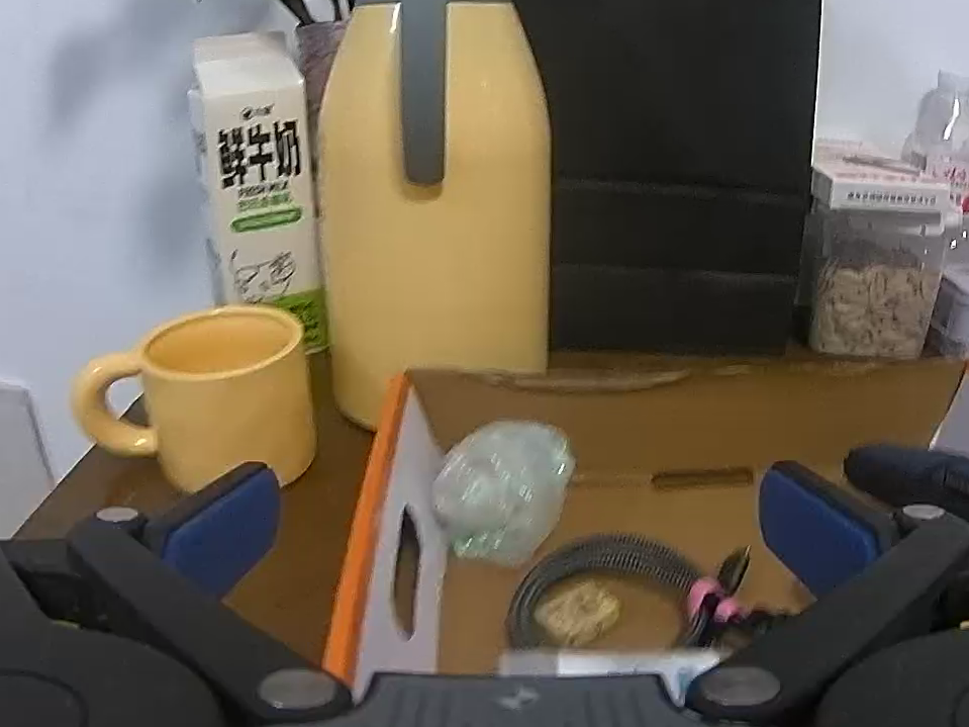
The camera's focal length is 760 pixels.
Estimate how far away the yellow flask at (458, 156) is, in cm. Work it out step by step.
True size ≈ 13.0 cm
Endpoints: (320, 156), (551, 156)
Apparent size = 551 − 320 = 231 px
Distance from the camera = focal length × true size ÷ apparent size = 760 × 13.0 ÷ 231 = 42.8 cm
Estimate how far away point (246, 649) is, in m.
0.065
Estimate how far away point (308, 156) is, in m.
0.500
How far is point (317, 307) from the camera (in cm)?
53.4
